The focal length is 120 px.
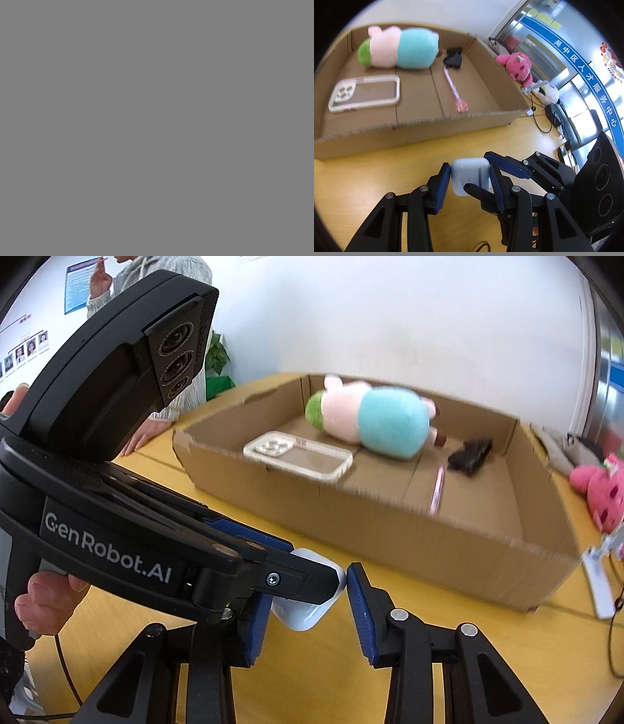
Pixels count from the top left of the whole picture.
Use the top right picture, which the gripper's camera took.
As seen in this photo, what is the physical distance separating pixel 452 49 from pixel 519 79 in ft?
1.170

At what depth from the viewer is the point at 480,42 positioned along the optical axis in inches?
13.07

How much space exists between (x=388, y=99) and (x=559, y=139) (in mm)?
721

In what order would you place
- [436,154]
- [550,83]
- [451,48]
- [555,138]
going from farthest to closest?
[550,83] → [555,138] → [451,48] → [436,154]

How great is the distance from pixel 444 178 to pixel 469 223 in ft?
0.391

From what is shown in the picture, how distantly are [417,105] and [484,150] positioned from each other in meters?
0.154

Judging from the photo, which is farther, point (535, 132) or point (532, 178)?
point (535, 132)

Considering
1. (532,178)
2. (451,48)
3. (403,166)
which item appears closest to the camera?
(532,178)

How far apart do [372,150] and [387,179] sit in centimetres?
4.4

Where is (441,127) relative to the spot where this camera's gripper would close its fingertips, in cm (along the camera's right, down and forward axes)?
(-3.3, -4.3, 0.7)

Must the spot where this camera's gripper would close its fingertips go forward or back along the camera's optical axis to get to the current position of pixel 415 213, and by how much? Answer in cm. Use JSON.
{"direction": "back", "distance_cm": 7.8}

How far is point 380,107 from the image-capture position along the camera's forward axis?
0.156 m

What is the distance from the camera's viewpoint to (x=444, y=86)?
25.1 centimetres

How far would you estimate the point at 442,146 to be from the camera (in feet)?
0.634

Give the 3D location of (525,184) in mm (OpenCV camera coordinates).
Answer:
(139, 125, 251)

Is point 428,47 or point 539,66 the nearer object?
point 428,47

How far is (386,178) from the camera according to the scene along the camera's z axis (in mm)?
127

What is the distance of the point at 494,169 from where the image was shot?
0.351 feet

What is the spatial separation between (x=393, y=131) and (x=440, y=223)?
5.46 inches

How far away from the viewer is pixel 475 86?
30.9cm

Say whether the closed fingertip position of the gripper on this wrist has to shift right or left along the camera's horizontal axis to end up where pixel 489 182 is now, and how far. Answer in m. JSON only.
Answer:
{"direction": "right", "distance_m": 0.022}

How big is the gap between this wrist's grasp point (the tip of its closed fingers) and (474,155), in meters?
0.086

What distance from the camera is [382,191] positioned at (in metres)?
0.115

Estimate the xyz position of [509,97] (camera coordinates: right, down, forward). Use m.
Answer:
(0.103, -0.095, 0.286)

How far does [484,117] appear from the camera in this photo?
6.26 inches

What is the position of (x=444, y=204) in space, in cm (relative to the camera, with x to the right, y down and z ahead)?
(-3.7, 10.4, 15.0)

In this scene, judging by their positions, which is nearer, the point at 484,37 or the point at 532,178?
the point at 532,178
